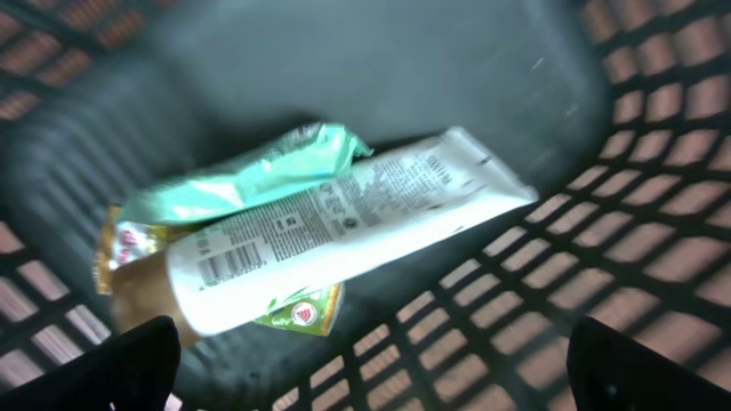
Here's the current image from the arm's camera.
In the gripper's forward direction, the gap from the tips to the white tube at x=423, y=192 measures 11.3 cm.
As shown by the wrist cam, the gripper reaches the green packet at x=305, y=159 in aim by moving up.
The lateral move that lines the hand up with the green packet at x=305, y=159 is 2.9 cm to the left.
The left-right offset of the white tube at x=423, y=192 with respect to the end effector is 3.1 cm to the right.
Along the tool axis, the barcode at x=234, y=263 sits beyond the tool tip by 6.8 cm.
To be level with the green packet at x=305, y=159, the gripper must still advance 10.2 cm.
I need to move sideways to line up with the barcode at x=234, y=263, and the move is 5.9 cm to the left.
